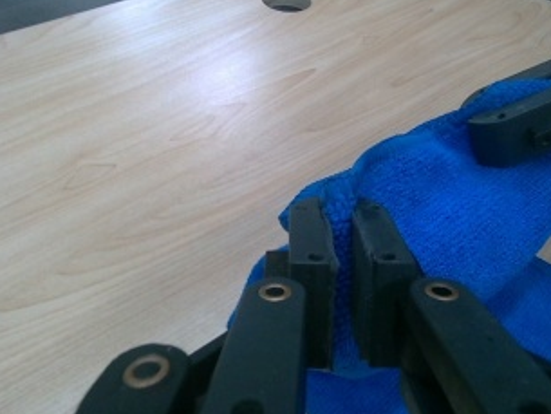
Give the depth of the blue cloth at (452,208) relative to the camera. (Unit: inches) Approximately 4.3 in.
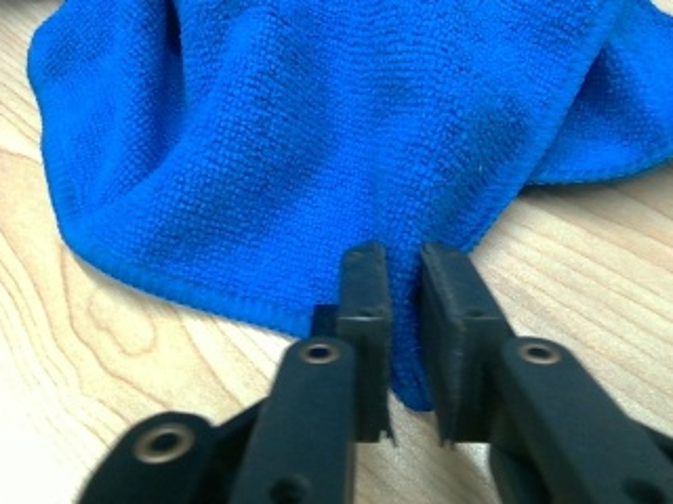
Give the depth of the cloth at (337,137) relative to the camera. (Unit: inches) Approximately 4.6 in.
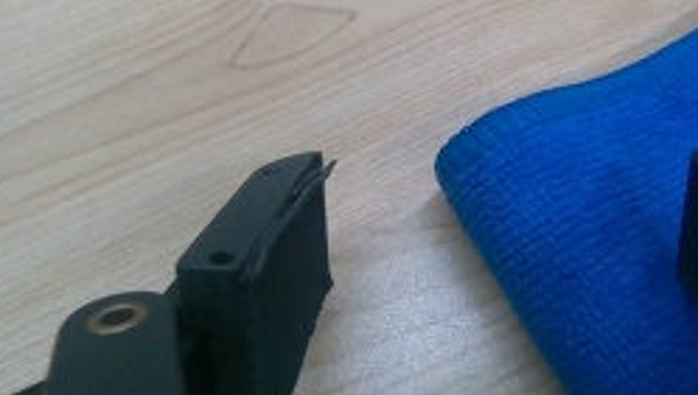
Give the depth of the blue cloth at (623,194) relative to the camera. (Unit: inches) Approximately 3.6 in.
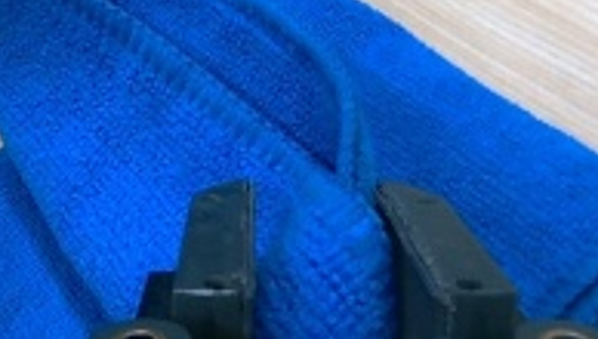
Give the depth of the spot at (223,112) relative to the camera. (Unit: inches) Approximately 3.9 in.
